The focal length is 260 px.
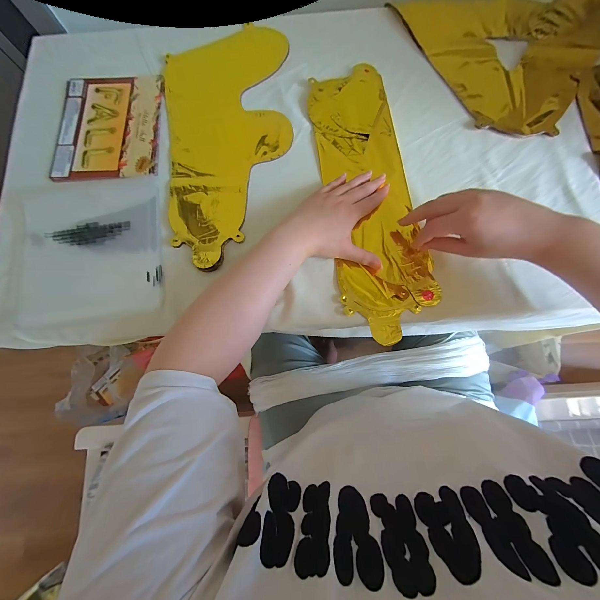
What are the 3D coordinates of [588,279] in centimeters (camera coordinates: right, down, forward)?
(29.7, -2.1, 26.6)

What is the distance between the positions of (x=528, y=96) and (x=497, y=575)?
0.594 meters

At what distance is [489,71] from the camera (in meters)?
0.414

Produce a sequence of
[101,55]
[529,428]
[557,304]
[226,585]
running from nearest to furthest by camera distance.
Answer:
[226,585], [529,428], [557,304], [101,55]

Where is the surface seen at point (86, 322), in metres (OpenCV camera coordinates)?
(-0.295, 0.031, 0.356)

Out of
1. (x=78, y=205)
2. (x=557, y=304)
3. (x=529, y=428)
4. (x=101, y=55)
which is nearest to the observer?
(x=529, y=428)

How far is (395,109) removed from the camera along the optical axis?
0.411 metres

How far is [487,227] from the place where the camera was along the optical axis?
0.886ft

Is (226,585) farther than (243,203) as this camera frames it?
No

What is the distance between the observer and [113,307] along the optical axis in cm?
36.5

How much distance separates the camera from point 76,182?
0.398 metres

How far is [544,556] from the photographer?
0.160 meters

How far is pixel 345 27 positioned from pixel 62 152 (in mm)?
504

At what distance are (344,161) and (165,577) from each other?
0.478 meters

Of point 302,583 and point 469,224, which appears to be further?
point 469,224

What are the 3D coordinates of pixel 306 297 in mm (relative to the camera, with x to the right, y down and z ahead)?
(8, -3, 350)

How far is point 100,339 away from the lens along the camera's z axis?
1.166 feet

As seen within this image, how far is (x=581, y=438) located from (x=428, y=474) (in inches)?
26.56

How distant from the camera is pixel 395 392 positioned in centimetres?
47.5

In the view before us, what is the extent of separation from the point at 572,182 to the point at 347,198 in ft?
1.099

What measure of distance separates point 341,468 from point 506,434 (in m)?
0.172

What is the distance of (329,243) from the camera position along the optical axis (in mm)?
341
